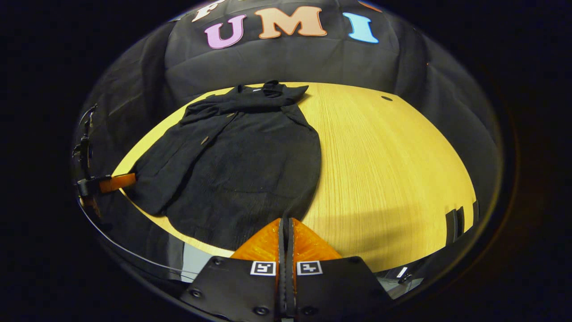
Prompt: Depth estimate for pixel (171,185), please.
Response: It's roughly 191 mm from the lens.

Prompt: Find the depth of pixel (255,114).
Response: Its depth is about 334 mm.

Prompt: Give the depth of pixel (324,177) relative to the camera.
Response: Pixel (324,177) sits about 196 mm away.

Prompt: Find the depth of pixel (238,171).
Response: About 211 mm.

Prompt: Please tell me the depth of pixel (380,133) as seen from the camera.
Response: I'd estimate 266 mm.

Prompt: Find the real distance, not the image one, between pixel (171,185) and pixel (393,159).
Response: roughly 383 mm

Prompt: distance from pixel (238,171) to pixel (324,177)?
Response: Best guess: 123 mm.

